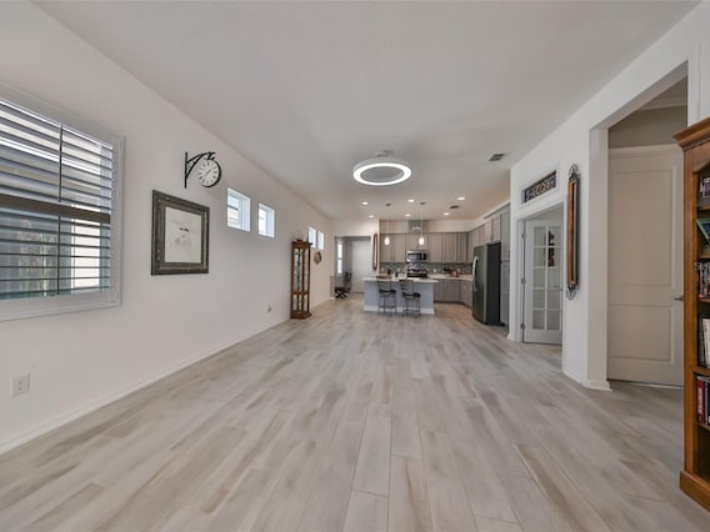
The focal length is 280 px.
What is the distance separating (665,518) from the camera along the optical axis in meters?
1.41

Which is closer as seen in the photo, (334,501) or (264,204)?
(334,501)

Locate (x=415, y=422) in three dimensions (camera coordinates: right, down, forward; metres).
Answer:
(0.45, 1.20, 2.16)

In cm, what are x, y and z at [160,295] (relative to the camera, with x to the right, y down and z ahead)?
(-203, 30, 276)

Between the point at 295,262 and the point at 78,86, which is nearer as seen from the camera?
the point at 78,86

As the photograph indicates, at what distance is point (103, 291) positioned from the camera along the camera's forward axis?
2.15 m

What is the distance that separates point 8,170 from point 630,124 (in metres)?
5.34

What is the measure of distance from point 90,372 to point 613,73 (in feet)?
16.6

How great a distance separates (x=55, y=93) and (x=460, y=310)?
8.52 metres

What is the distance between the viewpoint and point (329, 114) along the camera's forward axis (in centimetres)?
304

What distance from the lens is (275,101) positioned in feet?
9.15

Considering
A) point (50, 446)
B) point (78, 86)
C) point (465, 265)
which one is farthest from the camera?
point (465, 265)

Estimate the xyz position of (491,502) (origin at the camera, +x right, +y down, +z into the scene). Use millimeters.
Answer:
(679, 1189, 1441)

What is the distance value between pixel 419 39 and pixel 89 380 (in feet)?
12.0

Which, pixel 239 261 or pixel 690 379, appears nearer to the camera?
pixel 690 379

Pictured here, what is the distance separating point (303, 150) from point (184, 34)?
82.4 inches

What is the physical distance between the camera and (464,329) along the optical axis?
18.5 ft

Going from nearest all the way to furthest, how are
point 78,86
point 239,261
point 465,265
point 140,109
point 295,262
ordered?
1. point 78,86
2. point 140,109
3. point 239,261
4. point 295,262
5. point 465,265

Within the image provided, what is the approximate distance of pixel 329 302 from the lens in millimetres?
8807

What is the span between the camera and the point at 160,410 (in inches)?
84.6

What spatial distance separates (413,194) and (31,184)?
6.10 meters

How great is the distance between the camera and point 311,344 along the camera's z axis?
4.23 m

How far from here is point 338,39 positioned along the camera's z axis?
2.04m
